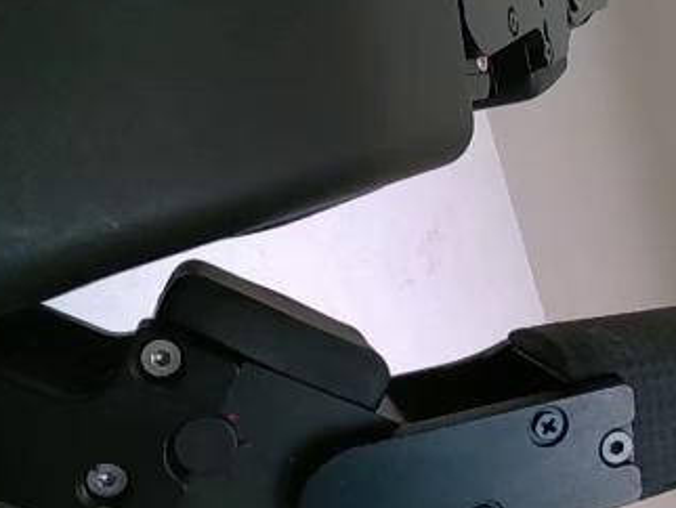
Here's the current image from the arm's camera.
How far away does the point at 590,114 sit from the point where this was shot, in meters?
about 0.402 m

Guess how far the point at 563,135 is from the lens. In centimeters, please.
about 41.4 cm

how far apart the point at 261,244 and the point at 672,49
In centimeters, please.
about 25.3 cm

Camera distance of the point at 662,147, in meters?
about 0.392 m

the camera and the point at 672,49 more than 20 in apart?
nope

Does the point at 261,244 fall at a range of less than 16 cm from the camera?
nope

